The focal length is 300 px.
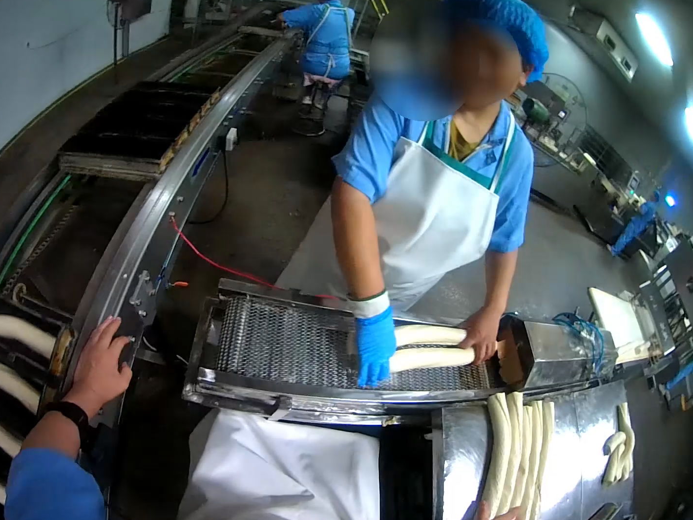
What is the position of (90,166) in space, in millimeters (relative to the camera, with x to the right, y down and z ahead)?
(-741, -272, 605)

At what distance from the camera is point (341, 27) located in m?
2.01

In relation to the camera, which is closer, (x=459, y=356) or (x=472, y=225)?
(x=472, y=225)

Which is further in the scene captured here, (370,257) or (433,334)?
(433,334)

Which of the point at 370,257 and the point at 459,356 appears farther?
the point at 459,356

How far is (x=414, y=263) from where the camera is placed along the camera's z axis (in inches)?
25.79

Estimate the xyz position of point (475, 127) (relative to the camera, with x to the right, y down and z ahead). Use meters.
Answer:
(0.257, -0.254, 0.508)

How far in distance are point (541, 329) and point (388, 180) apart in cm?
58.3

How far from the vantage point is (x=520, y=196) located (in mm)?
603

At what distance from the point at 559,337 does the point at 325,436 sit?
708 millimetres

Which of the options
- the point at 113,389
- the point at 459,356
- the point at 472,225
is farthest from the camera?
the point at 459,356

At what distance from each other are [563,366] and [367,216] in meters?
0.72

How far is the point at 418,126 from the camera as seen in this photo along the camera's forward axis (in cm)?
49.9

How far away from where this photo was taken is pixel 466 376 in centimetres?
68.5

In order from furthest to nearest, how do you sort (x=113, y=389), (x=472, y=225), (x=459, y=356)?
(x=459, y=356) > (x=472, y=225) > (x=113, y=389)

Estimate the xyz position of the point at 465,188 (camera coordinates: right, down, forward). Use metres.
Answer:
(0.238, -0.139, 0.550)

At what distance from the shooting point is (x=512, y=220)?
0.66 m

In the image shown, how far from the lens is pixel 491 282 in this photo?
0.71m

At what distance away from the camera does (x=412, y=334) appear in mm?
708

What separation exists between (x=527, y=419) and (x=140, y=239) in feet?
3.41

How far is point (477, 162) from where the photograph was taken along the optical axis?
52.8cm

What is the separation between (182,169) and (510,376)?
1.06m

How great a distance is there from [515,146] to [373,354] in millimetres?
523
